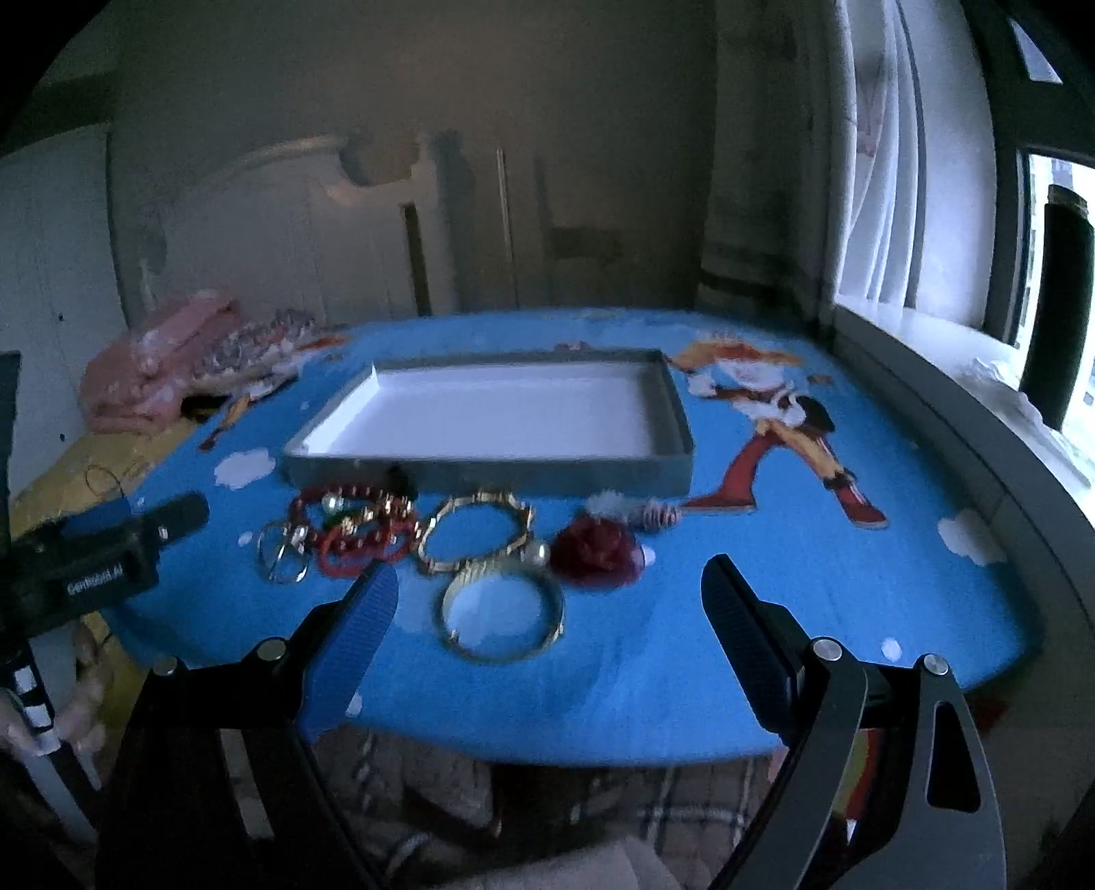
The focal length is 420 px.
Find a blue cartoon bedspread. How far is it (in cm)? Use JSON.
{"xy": [842, 520], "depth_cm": 22.4}
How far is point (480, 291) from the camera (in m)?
1.06
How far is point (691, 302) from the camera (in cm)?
99.9
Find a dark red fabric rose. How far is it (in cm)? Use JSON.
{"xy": [599, 554], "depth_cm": 20.1}
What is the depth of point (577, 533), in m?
0.21
